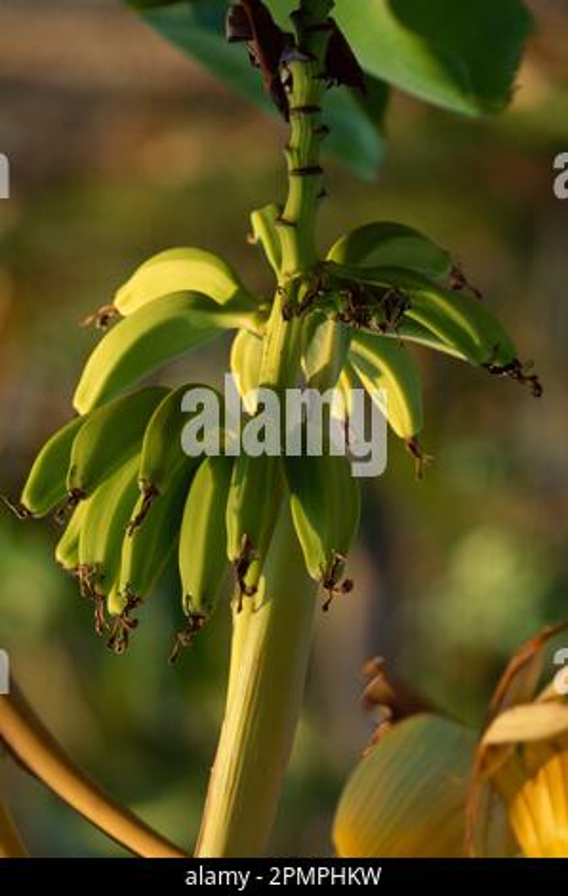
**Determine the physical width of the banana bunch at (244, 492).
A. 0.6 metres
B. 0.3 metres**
B

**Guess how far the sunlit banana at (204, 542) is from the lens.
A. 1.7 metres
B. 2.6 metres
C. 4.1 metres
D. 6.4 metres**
A

